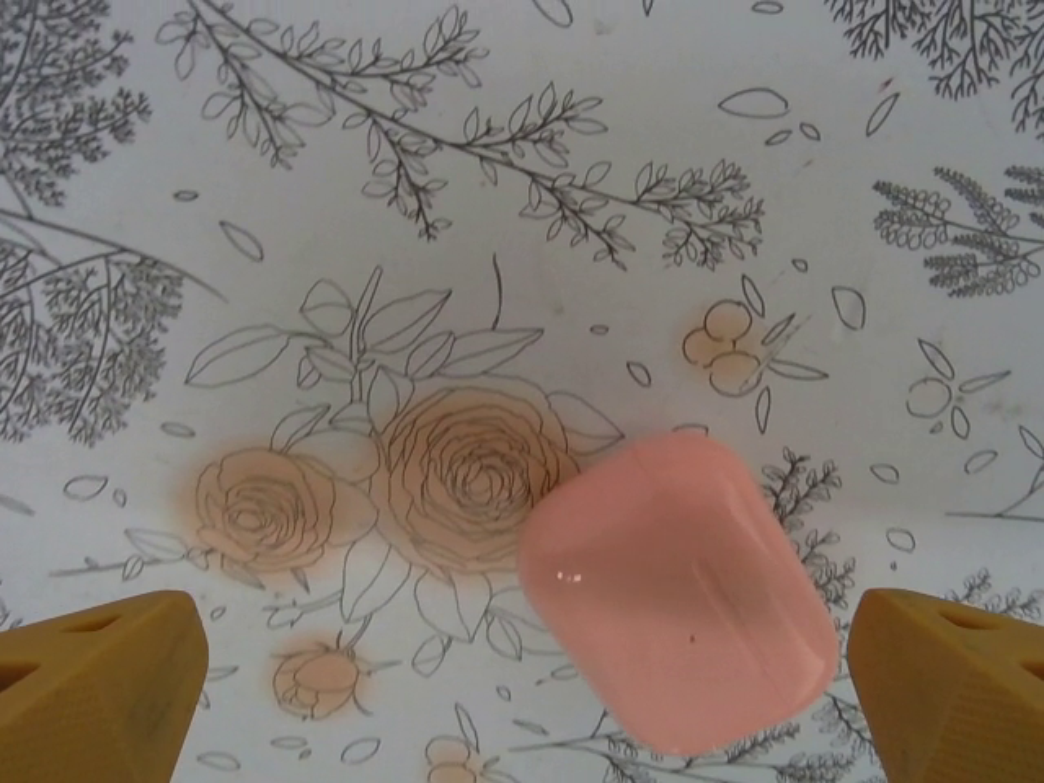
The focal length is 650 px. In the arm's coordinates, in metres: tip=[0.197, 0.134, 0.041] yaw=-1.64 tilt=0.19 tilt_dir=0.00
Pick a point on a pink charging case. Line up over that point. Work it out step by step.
Pink charging case: at (661, 571)
Spot straight below the gripper: (528, 569)
Error right in the image ≈ 0.021 m
Error up in the image ≈ 0.003 m
Image right, in the arm's axes = (cos(yaw), sin(yaw)) = (cos(-1.64), sin(-1.64)) = (-0.069, -0.998)
Image up, in the arm's axes = (-sin(yaw), cos(yaw)) = (0.998, -0.069)
Move = error right × image right + error up × image up = 0.021 × (-0.069, -0.998) + 0.003 × (0.998, -0.069) = (0.002, -0.021) m
Target = tip + move = (0.197, 0.134) + (0.002, -0.021) = (0.199, 0.113) m
Distance to move = √(0.002² + (-0.021)²) = 0.021 m
Already lined up (within 0.02 m)? 0.021 ≥ 0.02, so no
